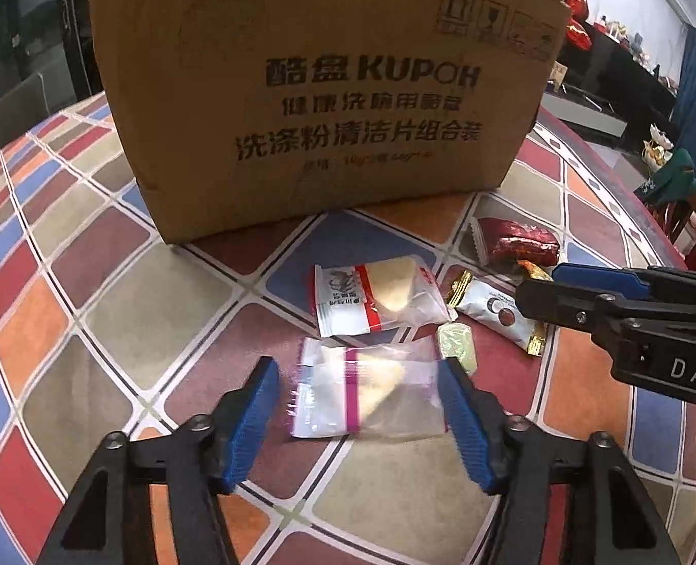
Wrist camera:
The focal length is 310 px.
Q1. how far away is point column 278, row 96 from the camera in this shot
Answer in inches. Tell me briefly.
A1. It's 4.3 inches away.

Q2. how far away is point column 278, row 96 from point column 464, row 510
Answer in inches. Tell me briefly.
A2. I get 7.2 inches.

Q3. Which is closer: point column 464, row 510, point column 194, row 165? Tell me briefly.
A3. It looks like point column 464, row 510 is nearer.

